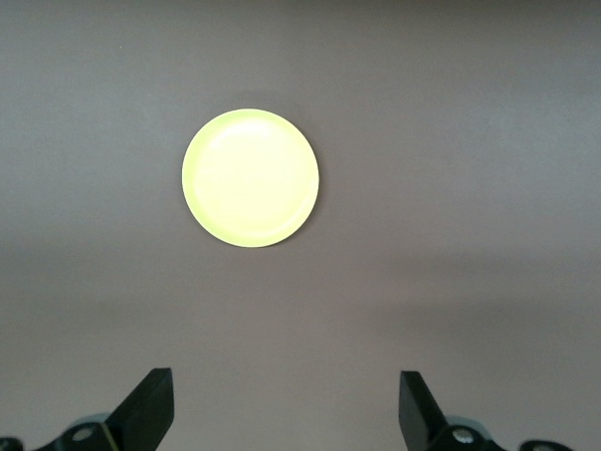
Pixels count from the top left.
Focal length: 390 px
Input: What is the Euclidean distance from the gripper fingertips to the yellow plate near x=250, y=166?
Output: 0.408 m.
